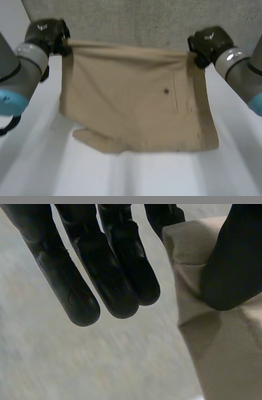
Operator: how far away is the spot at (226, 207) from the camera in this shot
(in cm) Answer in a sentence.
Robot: From the viewpoint of this photo, the spot at (226, 207) is 64.3 cm away.
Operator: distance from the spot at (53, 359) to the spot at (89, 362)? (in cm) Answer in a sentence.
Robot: In the real scene, the spot at (53, 359) and the spot at (89, 362) are separated by 8.1 cm, point to point.
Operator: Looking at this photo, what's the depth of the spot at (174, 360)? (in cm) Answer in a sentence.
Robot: Measured from the camera, the spot at (174, 360) is 61.3 cm away.
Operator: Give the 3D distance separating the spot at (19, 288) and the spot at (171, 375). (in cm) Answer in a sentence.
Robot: The segment joining the spot at (19, 288) and the spot at (171, 375) has a length of 40.5 cm.
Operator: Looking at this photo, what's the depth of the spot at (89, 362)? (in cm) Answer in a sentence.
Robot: The distance from the camera to the spot at (89, 362) comes out to 59.7 cm.
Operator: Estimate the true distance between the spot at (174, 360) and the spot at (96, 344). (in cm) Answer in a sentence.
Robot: A straight line from the spot at (174, 360) to the spot at (96, 344) would be 19.3 cm long.
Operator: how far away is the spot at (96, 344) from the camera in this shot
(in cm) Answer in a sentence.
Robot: Judging by eye, the spot at (96, 344) is 59.8 cm from the camera.
